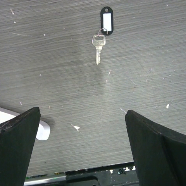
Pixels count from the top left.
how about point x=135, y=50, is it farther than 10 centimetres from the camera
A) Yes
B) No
A)

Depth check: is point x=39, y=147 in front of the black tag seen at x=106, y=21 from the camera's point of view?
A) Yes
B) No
B)

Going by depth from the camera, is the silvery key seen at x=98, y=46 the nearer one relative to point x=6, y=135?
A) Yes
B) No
B)

